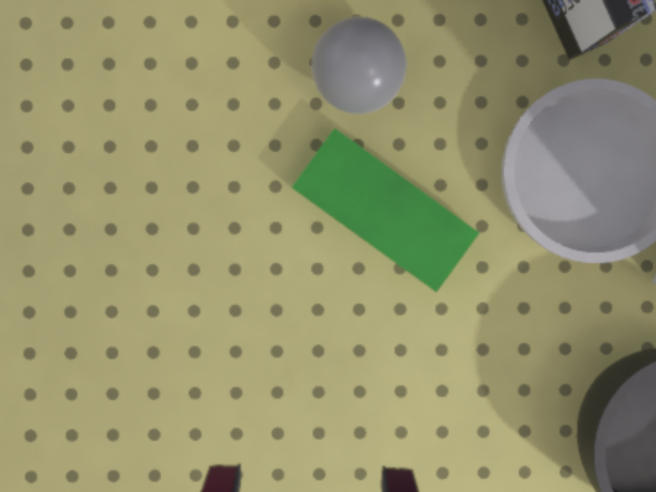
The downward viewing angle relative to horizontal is 88°.
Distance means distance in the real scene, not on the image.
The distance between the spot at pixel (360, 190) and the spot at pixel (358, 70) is 5.6 cm.
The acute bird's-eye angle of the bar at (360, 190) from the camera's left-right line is 36°.
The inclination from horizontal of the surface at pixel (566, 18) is 90°.
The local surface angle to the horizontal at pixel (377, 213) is 0°.
